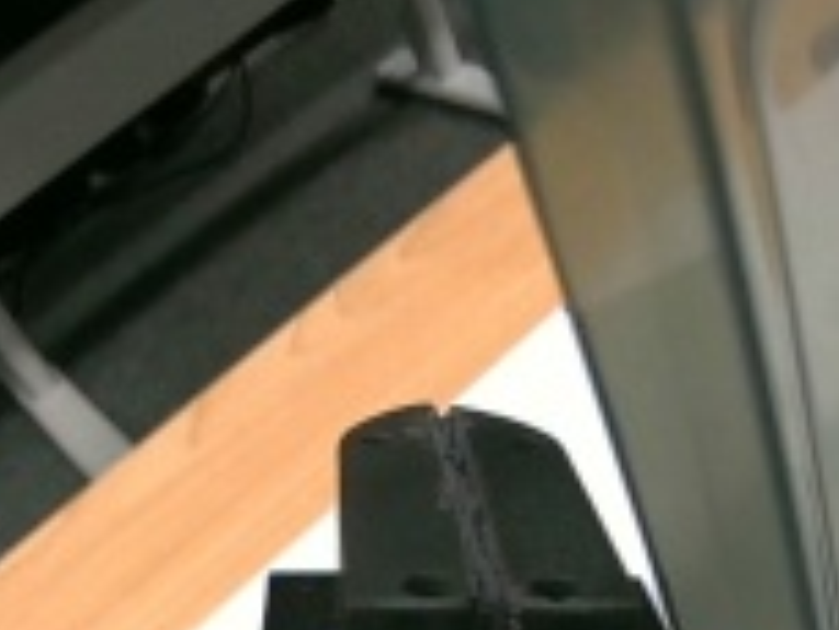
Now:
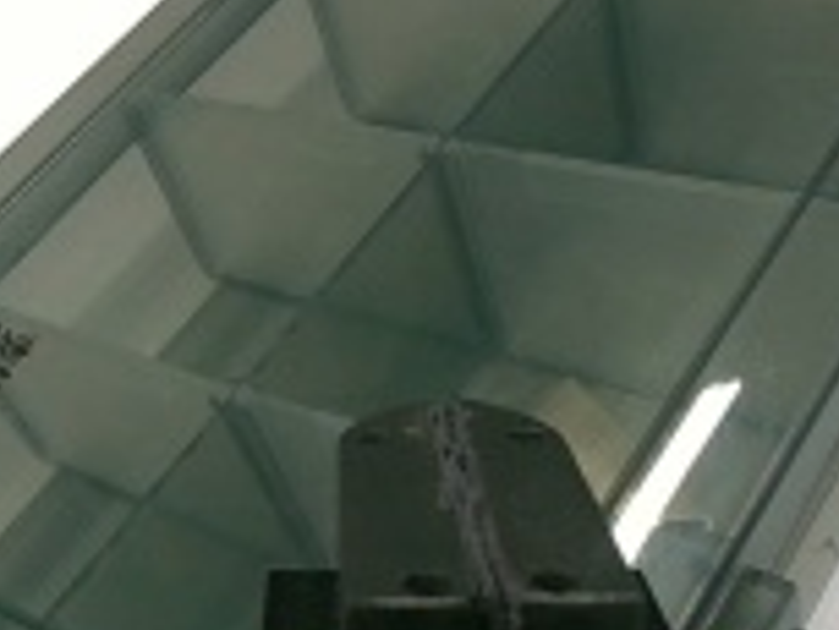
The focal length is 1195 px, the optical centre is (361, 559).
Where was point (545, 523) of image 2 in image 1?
on the gripper
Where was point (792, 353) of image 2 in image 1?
out of view
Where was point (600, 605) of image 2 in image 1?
on the gripper
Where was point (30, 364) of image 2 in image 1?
out of view
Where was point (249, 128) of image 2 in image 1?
out of view
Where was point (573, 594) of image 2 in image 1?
on the gripper
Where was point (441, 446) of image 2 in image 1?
on the gripper
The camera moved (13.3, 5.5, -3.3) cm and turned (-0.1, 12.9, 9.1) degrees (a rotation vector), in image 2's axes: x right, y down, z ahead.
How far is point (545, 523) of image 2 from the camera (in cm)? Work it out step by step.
Match in image 1: it moves with the camera, so can't triangulate
Estimated depth ≈ 9.4 cm
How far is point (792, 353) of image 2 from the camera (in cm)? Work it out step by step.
Match in image 1: out of view, so can't triangulate
Estimated depth ≈ 11.9 cm
